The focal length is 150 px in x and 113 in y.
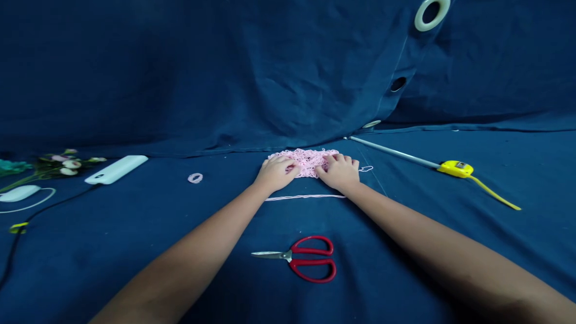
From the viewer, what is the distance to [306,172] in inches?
17.23

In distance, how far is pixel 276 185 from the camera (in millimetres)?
385

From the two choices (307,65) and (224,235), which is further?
(307,65)

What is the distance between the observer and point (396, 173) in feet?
1.37

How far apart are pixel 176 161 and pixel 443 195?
31.41 inches

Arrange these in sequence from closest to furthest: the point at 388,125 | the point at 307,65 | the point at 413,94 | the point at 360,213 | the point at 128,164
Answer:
1. the point at 360,213
2. the point at 307,65
3. the point at 413,94
4. the point at 128,164
5. the point at 388,125

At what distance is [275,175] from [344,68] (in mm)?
404

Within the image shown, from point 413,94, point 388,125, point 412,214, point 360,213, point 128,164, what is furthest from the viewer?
point 388,125

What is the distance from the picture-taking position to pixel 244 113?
0.49 metres

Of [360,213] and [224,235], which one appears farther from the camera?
[360,213]

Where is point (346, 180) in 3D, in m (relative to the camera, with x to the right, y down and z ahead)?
(0.135, 0.058, 0.348)

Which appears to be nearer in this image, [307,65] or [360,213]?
[360,213]

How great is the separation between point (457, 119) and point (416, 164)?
0.40m

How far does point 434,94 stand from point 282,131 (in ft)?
1.73

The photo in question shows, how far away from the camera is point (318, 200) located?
14.51 inches

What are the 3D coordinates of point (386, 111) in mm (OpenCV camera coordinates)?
(340, -233, 500)

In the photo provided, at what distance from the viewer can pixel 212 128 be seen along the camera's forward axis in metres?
0.54

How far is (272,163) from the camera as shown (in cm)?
42.1

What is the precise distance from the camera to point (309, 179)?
16.68 inches

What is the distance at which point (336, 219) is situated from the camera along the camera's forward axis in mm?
323

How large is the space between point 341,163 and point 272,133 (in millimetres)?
278

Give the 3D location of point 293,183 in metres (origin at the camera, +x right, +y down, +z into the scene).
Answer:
(0.016, 0.077, 0.415)

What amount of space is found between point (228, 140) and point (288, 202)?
1.214 feet
